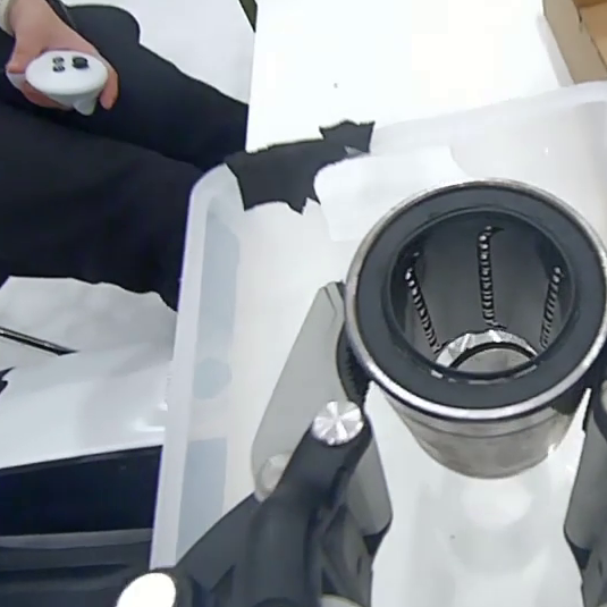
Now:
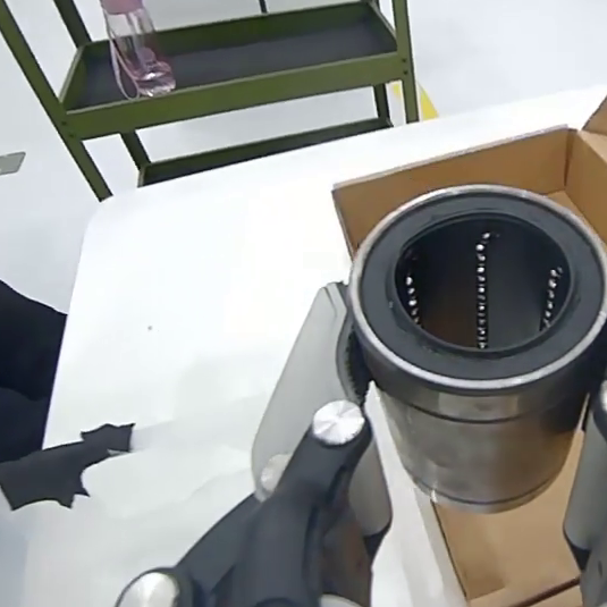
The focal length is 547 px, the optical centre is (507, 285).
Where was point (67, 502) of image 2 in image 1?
[298, 206]
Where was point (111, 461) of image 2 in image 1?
[347, 164]
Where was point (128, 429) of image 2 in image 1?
[368, 128]
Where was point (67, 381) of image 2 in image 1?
[259, 130]
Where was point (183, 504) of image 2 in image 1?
hidden
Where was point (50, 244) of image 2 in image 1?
[194, 57]
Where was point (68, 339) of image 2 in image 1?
[256, 93]
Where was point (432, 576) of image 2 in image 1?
out of view
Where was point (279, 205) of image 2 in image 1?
out of view
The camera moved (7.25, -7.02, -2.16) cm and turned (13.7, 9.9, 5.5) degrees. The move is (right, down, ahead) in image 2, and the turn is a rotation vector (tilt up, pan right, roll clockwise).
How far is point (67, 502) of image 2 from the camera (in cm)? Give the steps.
Match in image 1: (298, 206)
Lens distortion: too large to triangulate
Depth by eye: about 25.4 cm
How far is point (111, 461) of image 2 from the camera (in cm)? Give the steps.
Match in image 1: (347, 164)
Lens distortion: too large to triangulate
Depth by eye: about 25.0 cm
